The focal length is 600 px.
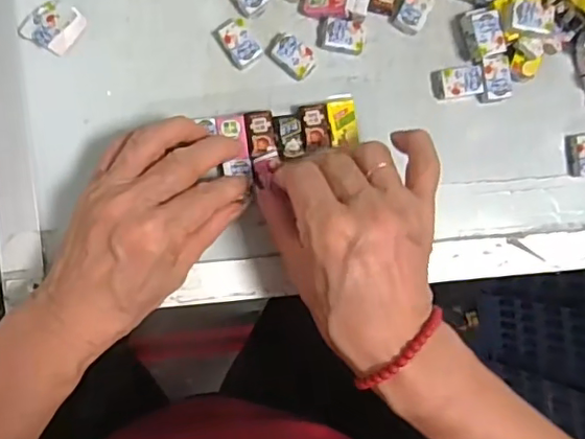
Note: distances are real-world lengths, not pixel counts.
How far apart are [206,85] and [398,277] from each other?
0.530ft

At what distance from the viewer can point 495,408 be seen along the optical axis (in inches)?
11.91

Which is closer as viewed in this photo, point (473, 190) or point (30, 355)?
point (30, 355)

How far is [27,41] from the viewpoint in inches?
13.26

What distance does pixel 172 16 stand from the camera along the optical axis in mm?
355

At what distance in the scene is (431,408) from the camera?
29.6 cm

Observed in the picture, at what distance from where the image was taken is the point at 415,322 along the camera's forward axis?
0.997 ft

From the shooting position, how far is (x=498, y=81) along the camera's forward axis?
382mm

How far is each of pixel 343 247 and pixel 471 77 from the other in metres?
0.159

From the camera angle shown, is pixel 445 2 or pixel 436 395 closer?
pixel 436 395

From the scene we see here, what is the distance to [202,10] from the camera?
358 millimetres

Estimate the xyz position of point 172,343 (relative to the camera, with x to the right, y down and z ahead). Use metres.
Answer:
(-0.201, 0.208, 0.974)

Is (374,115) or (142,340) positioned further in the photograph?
(142,340)

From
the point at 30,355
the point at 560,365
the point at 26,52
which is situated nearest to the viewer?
the point at 30,355

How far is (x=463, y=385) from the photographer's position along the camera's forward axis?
0.991 ft

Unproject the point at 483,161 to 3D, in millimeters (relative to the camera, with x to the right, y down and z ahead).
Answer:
(118, -35, 390)

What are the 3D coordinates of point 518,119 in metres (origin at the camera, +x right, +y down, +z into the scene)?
(0.140, -0.062, 0.396)

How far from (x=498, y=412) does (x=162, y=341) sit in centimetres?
75.7

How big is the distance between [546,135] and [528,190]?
1.47 inches

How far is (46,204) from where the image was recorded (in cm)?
33.8

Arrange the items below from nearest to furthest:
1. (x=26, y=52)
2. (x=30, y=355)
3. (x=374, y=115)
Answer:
(x=30, y=355) < (x=26, y=52) < (x=374, y=115)

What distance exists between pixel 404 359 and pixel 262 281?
0.335 ft

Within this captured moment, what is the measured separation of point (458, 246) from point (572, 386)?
64.3cm
